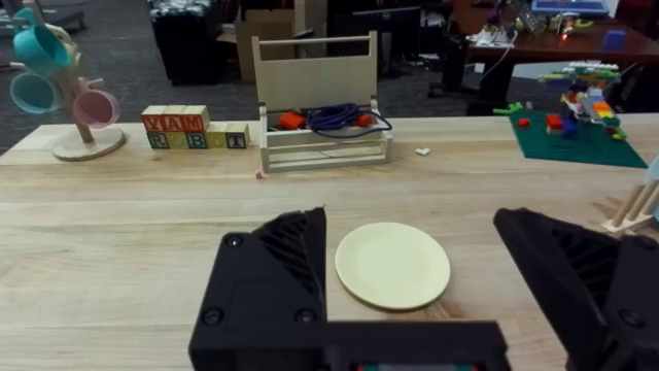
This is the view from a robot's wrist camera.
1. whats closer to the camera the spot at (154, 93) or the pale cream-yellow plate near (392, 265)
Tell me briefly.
The pale cream-yellow plate near (392, 265) is closer to the camera.
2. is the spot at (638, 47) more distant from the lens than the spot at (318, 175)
Yes
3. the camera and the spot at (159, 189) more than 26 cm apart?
Yes
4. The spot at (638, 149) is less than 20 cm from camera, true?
No
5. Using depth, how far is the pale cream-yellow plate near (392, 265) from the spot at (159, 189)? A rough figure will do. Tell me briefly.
Just about 32 cm.
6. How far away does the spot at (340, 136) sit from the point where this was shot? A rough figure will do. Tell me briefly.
Around 53 cm.
